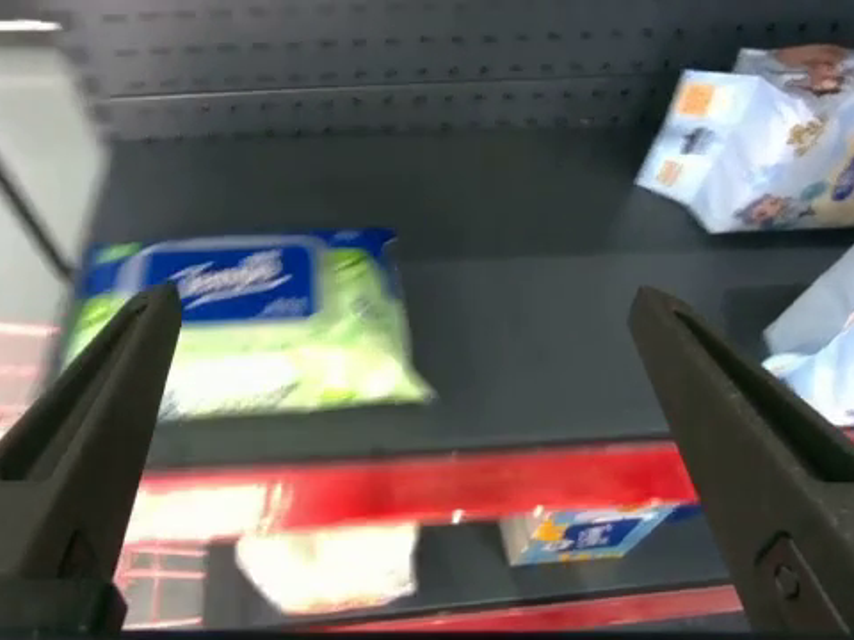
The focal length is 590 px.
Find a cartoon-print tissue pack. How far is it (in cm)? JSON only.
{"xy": [796, 144], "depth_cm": 36.0}
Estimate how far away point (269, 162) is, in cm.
46.3
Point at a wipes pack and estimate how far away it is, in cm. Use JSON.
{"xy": [851, 338], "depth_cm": 29.2}
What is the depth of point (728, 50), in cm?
44.9
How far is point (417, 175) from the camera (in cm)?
45.4
